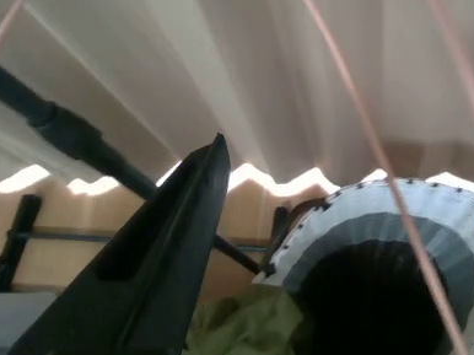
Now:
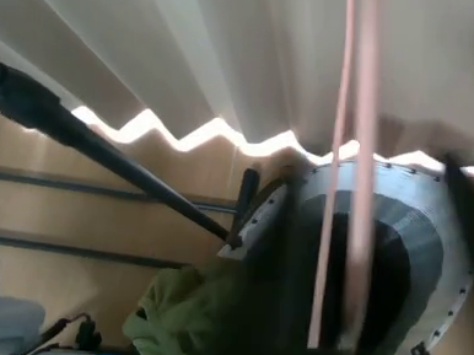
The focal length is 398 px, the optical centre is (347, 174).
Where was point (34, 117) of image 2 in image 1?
[80, 148]
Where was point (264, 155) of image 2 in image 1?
[293, 194]
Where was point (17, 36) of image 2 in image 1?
[66, 103]
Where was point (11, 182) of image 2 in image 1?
[62, 241]
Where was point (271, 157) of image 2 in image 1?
[300, 195]
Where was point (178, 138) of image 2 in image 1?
hidden
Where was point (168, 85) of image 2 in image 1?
[199, 135]
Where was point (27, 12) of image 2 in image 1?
[74, 81]
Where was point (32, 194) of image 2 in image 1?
[80, 251]
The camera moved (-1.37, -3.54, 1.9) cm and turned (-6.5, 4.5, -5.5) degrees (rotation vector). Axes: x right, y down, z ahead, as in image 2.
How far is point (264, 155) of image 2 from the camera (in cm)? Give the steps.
Match in image 1: (293, 194)
Lens distortion: small
Without the rotation = (293, 194) rotated by (6.5, -4.5, 5.5) degrees = (261, 142)
Shift in y = 142 - 155 = -13 px
Pixels from centre = 142 - 174 = -32 px
Depth = (focal length * move down - pixels from centre * move ahead) / shift = (398 * (-3.54) - (-32) * 1.9) / (-13) = (-1408.92 - (-60.8)) / (-13) = -1348.12 / (-13) = 103.7 cm
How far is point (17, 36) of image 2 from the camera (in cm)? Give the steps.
Match in image 1: (66, 103)
Lens distortion: too large to triangulate
Depth ≈ 65.6 cm
